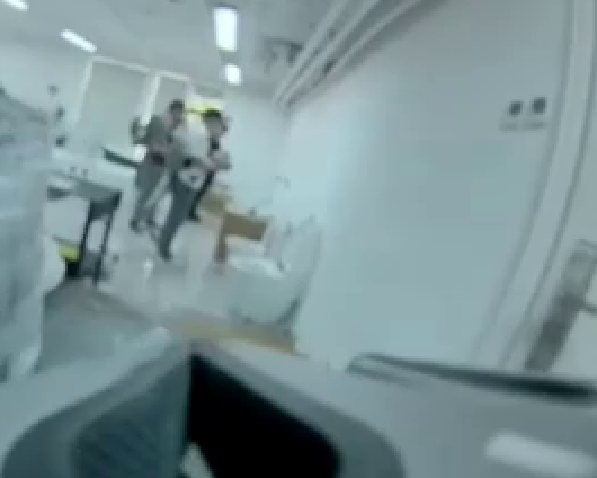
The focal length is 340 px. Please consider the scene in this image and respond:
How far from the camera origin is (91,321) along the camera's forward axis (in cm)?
158.3

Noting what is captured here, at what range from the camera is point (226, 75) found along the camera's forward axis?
3.75m

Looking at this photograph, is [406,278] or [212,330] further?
[212,330]

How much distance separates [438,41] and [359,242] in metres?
1.24

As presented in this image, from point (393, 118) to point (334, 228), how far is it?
0.95 m

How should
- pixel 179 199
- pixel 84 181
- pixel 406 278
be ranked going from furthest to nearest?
pixel 179 199 > pixel 84 181 > pixel 406 278

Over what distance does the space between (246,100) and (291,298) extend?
2585 millimetres

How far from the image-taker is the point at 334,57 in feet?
10.86

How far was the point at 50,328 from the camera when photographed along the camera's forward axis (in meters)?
1.36

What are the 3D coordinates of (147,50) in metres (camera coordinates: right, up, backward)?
(-1.641, 2.175, -3.238)

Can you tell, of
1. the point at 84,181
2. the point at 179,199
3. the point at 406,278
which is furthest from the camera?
the point at 179,199

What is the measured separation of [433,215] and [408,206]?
236 millimetres

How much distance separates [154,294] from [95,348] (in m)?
1.07

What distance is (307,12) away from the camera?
9.385 ft

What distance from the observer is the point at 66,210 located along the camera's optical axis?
83.17 inches

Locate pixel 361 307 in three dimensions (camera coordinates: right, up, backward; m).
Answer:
(0.345, -0.371, -1.932)

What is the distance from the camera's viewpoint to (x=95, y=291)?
1849mm

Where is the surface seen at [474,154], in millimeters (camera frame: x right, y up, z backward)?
(692, 300, -1309)

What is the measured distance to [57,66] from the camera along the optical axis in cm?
298.0

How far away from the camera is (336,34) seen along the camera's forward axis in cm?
264.0

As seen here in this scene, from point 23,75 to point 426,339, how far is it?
4.62 metres

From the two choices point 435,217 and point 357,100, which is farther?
point 357,100

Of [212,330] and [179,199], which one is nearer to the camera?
[212,330]
